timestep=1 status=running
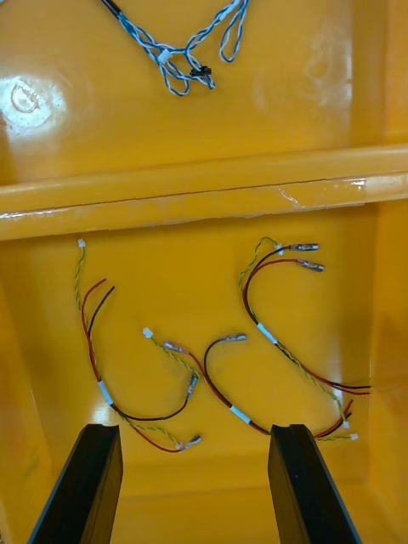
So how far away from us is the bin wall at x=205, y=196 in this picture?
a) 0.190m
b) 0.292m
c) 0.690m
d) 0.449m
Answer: a)
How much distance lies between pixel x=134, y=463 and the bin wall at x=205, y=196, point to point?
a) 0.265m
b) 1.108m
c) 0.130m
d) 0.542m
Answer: a)
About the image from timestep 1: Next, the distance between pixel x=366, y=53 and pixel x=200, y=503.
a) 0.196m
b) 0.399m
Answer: b)
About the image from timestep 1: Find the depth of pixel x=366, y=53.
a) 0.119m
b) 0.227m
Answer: b)
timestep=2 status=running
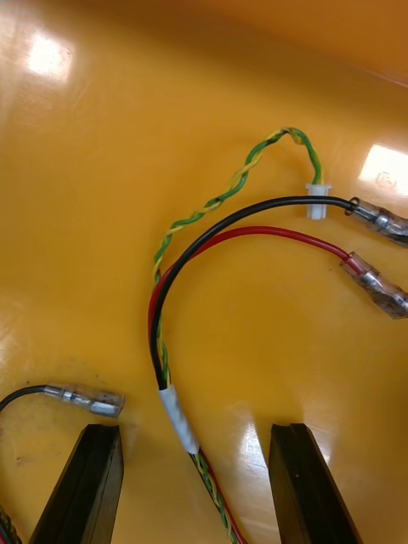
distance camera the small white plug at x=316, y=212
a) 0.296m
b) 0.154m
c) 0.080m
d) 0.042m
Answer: c)
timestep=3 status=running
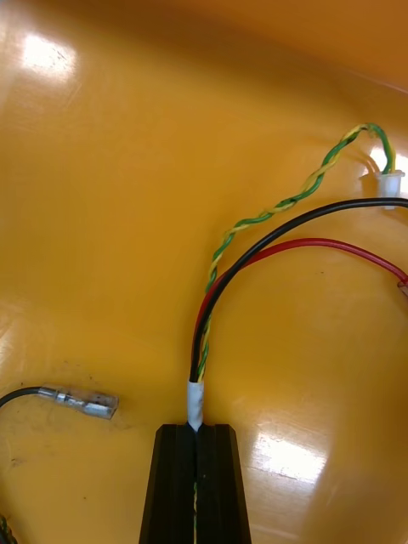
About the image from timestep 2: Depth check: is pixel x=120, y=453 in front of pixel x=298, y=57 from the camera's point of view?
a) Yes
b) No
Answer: b)
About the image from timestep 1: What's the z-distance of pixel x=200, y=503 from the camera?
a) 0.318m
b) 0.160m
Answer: a)
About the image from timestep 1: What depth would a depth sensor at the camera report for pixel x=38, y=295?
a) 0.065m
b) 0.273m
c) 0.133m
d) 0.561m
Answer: b)
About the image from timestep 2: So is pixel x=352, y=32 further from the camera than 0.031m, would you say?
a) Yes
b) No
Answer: a)
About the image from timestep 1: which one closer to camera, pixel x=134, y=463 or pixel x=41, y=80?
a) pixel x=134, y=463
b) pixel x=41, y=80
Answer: b)
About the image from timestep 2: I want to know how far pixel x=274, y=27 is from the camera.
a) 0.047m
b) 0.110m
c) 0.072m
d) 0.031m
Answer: c)
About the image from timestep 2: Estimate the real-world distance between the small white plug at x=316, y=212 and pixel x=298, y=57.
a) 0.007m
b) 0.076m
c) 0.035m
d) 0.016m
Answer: c)
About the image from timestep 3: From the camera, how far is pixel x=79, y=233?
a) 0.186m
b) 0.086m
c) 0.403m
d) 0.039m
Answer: b)
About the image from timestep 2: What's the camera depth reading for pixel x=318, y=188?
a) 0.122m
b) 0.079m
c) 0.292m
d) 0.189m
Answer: b)
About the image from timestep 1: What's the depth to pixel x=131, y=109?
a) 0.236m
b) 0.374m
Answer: a)
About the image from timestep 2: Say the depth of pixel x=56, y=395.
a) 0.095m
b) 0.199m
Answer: a)
